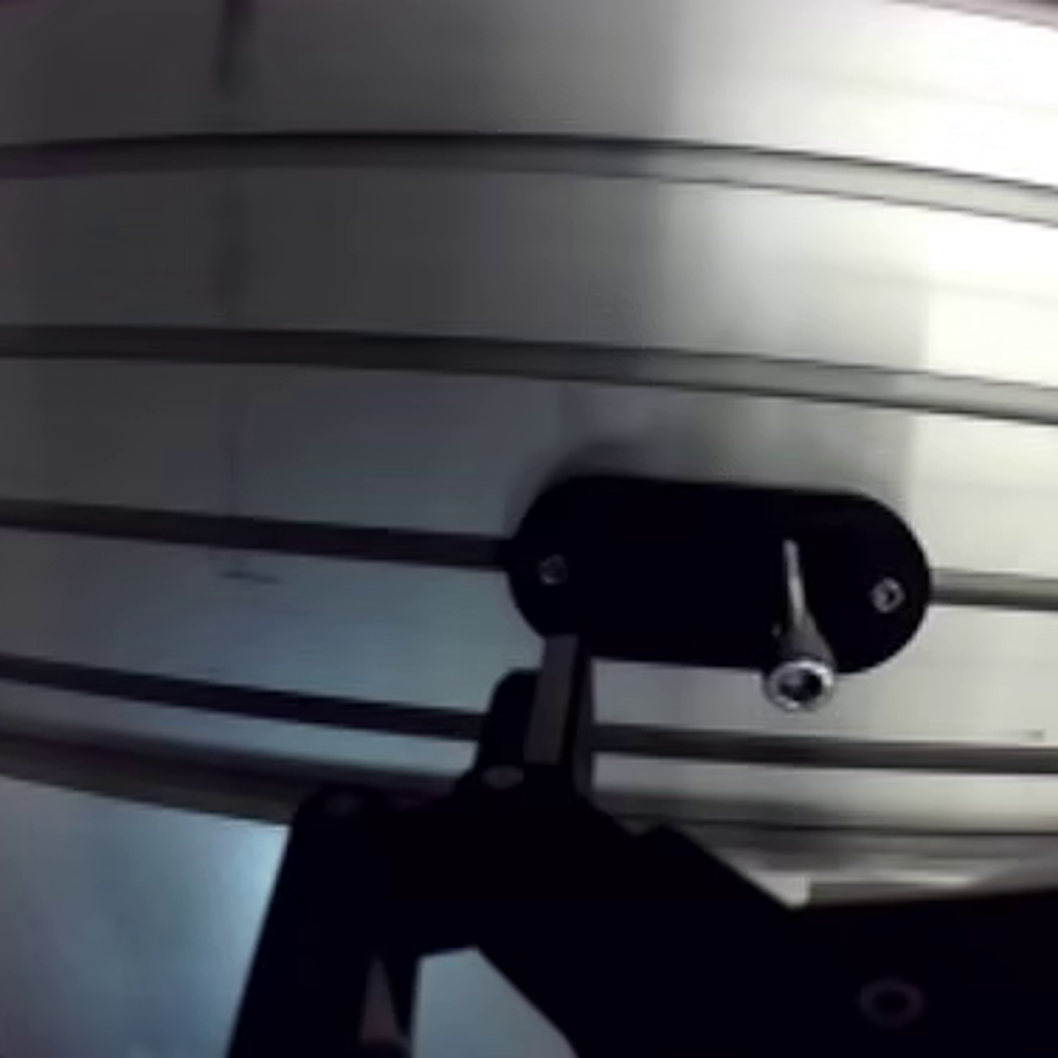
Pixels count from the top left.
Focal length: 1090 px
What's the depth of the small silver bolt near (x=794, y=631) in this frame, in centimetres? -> around 23.1 cm
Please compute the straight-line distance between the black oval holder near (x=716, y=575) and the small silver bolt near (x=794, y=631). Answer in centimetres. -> around 3.4 cm
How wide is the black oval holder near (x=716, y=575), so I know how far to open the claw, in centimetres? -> around 4.4 cm
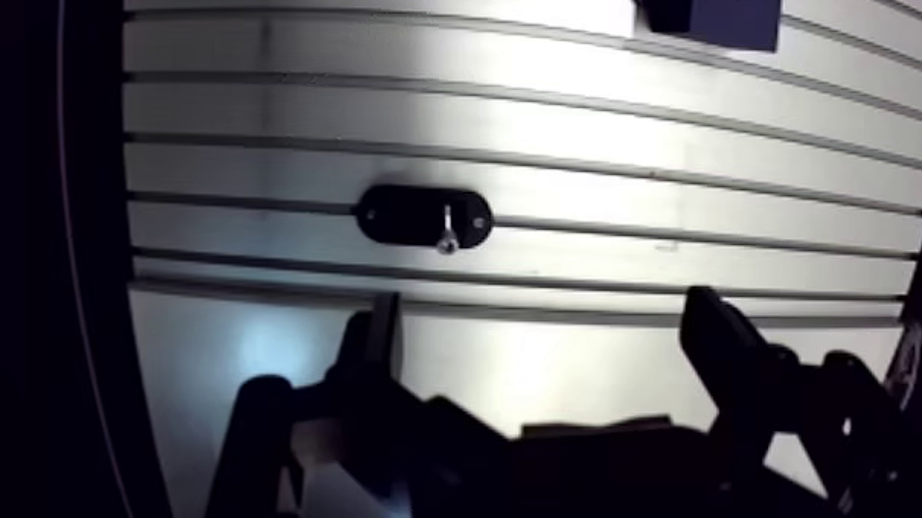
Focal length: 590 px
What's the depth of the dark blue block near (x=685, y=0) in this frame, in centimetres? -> around 35.1 cm
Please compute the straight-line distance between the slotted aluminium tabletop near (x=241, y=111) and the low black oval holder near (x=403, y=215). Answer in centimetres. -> around 14.9 cm
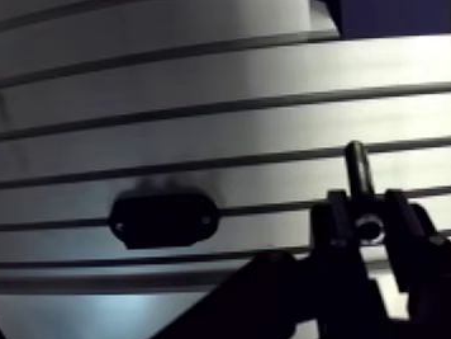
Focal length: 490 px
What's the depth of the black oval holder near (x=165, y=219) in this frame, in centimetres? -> around 42.5 cm
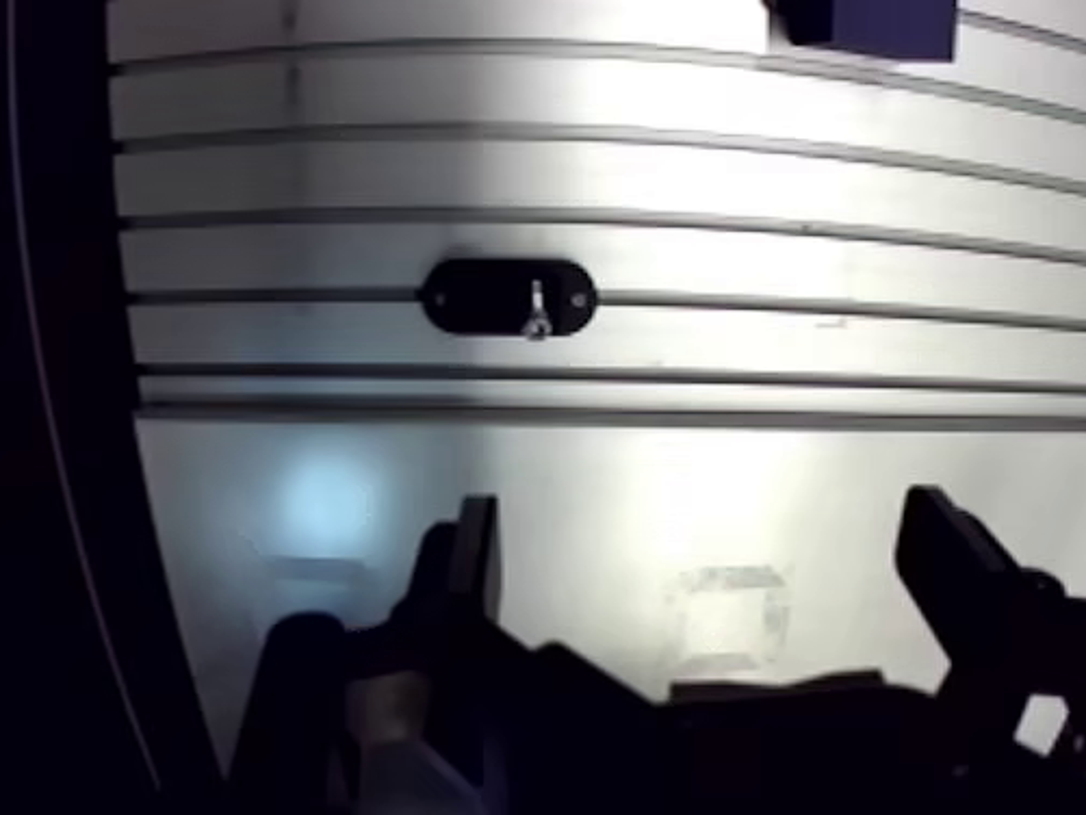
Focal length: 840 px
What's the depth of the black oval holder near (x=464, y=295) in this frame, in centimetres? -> around 49.0 cm
